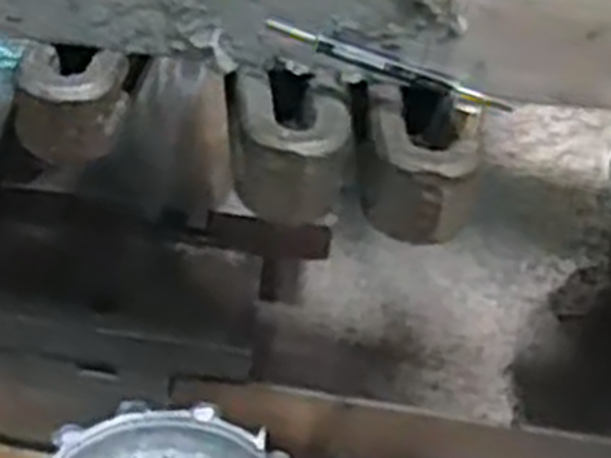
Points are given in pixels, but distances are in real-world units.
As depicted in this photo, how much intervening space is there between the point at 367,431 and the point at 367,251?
9.8 cm

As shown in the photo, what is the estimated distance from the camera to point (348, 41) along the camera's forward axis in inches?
12.67

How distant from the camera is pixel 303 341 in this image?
57.2 cm

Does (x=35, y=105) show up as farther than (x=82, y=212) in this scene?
No

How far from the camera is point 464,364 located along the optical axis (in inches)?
22.67

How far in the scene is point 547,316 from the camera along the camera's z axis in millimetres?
603

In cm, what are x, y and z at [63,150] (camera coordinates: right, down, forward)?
(-7.0, -2.3, 32.9)

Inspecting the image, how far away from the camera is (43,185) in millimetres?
524

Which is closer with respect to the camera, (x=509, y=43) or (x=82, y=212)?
(x=509, y=43)

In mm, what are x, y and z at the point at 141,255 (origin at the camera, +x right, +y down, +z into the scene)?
(-77, 13, 541)

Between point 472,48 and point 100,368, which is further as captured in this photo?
point 100,368

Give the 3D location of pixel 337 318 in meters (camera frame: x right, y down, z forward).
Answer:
(0.015, 0.044, 0.589)

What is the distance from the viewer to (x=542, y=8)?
1.028ft

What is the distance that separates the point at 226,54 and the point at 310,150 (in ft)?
0.133

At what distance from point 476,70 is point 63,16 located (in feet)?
0.386

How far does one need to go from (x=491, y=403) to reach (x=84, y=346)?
19.0cm

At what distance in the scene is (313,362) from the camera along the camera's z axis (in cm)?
56.4

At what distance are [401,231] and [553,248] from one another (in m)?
0.332

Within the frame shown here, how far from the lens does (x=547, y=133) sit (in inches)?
27.93

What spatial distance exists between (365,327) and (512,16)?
0.295 m

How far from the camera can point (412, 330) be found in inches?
23.24
